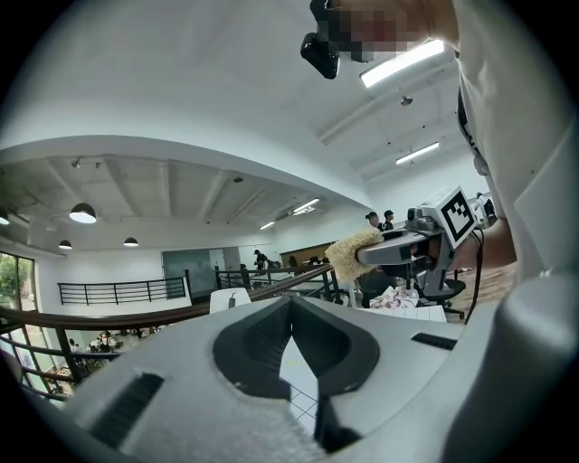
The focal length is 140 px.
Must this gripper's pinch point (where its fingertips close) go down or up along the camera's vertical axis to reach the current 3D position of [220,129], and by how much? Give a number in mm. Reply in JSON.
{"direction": "up", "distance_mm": 1021}

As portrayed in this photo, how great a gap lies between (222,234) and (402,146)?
7.555 meters

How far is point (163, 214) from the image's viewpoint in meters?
4.202

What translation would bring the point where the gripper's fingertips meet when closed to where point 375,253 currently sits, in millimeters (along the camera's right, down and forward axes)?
(113, -20, 64)

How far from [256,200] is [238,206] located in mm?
980

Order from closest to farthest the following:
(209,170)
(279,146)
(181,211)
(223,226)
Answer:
(279,146) < (209,170) < (181,211) < (223,226)

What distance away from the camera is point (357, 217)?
4.770m

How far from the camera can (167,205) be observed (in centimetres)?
378.5

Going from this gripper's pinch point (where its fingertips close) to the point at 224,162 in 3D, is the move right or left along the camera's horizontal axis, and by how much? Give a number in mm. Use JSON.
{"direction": "left", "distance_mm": 619}

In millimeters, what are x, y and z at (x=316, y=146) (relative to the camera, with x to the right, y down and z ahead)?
(516, -1672, 2438)

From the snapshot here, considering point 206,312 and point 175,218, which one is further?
point 175,218

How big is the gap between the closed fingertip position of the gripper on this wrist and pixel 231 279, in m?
5.641

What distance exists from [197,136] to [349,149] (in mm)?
3583

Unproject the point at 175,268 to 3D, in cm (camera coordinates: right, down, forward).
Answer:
(-473.0, 157.1, 461.5)

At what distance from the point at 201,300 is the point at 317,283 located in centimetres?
539.6

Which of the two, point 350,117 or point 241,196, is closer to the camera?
point 350,117

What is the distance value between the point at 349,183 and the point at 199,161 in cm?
316.8

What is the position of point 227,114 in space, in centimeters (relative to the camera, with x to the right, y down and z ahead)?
(-68.5, -127.4, 115.7)

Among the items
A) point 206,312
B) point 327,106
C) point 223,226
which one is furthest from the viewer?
point 223,226

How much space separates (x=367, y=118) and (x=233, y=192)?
4.132 meters

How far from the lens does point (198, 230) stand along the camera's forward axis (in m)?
5.442

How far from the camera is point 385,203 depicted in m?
4.106

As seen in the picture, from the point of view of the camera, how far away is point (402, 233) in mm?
206

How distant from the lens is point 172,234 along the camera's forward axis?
4.633 meters

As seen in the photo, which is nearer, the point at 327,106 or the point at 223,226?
the point at 327,106

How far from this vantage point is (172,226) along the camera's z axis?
4670 mm

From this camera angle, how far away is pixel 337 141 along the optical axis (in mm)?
2874
